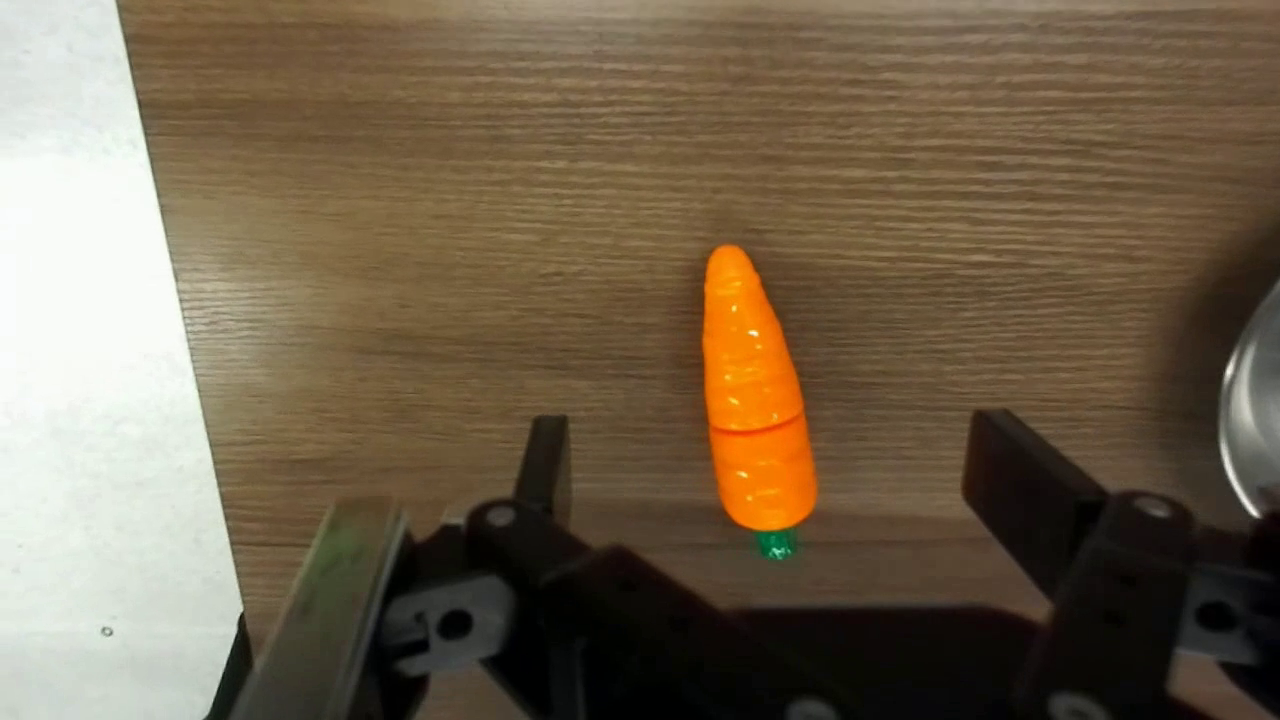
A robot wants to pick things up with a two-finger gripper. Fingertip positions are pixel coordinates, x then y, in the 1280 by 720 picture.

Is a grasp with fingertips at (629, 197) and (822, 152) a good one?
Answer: No

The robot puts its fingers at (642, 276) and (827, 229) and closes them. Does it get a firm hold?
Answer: No

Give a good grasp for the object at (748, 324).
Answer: [[673, 390], [824, 364]]

